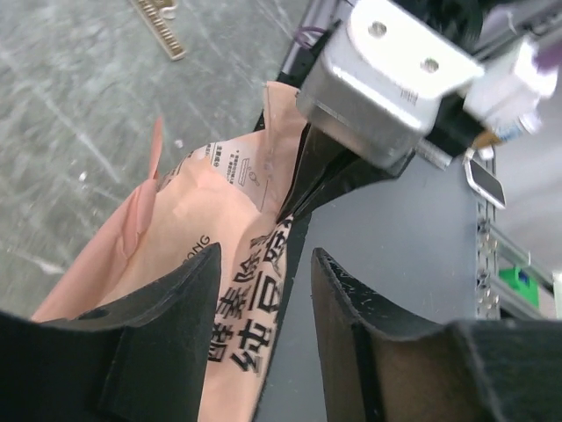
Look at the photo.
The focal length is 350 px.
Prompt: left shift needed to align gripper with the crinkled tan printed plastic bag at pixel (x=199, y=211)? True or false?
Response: True.

